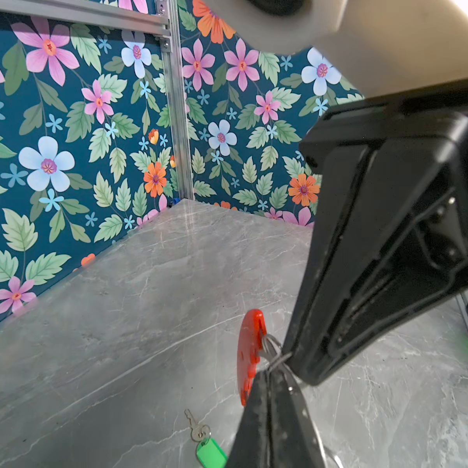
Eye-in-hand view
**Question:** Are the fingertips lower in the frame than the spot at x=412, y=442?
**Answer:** No.

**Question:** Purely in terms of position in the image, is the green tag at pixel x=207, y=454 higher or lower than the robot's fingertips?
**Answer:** Lower.

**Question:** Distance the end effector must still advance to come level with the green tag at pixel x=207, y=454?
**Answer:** About 9.6 cm.

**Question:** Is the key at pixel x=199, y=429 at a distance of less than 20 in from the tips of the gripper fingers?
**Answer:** Yes.

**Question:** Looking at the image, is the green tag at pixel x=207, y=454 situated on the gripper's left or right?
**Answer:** Left.

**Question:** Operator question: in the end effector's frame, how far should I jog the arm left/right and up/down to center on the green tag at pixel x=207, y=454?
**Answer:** 6.8 cm to the left, 23.9 cm down.

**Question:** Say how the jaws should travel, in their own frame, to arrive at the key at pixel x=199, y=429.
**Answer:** 8.1 cm to the left, 23.8 cm down, 11.9 cm forward.

